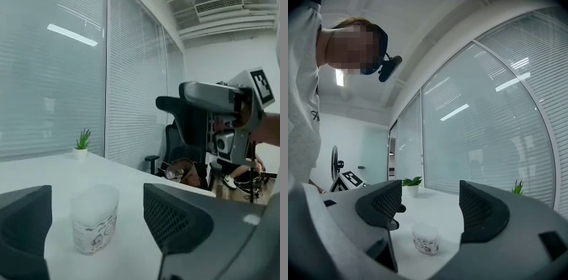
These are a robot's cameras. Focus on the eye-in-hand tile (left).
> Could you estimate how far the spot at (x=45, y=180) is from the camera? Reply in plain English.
Approximately 288 millimeters.
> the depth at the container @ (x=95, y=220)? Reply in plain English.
136 millimeters or so.
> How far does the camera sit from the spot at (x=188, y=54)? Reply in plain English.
2417 millimeters or so.
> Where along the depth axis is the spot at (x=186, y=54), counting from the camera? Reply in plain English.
The spot at (x=186, y=54) sits about 2440 millimeters away.
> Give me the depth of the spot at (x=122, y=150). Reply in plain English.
Roughly 942 millimeters from the viewpoint.
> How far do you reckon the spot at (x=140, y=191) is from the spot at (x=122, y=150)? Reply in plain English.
Estimated: 622 millimeters.
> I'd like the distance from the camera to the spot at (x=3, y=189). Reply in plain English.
Estimated at 184 millimeters.
